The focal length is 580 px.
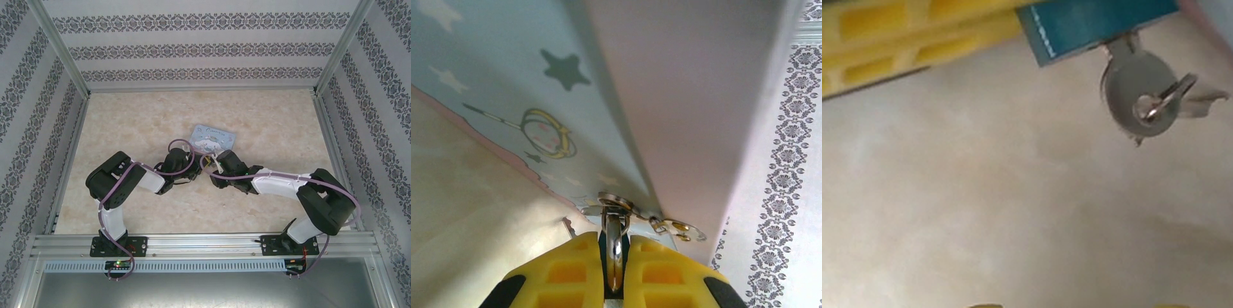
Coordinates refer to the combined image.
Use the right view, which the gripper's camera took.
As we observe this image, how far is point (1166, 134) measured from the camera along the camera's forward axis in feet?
0.414

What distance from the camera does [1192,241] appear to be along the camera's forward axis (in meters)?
0.123

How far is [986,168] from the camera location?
0.133m

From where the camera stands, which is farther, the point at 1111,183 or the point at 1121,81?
the point at 1111,183

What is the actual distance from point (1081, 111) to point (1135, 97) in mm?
41

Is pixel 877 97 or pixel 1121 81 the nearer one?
pixel 1121 81

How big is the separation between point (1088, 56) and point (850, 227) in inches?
2.64

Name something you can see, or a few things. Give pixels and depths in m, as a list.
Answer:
- padlock [1090, 25]: 0.083 m
- key [1137, 91]: 0.089 m

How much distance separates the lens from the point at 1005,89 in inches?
5.30

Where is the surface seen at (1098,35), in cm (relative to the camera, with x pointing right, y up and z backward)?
(1.0, 1.7, -8.3)

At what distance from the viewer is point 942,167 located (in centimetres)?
13.5

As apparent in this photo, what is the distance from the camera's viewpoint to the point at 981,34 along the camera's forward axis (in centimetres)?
9.4

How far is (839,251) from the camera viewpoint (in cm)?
13.8

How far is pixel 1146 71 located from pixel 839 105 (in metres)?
0.083

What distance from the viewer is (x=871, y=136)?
0.140m

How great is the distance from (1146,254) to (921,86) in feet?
0.212

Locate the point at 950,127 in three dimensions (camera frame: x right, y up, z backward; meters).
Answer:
(-0.017, 0.006, -0.136)
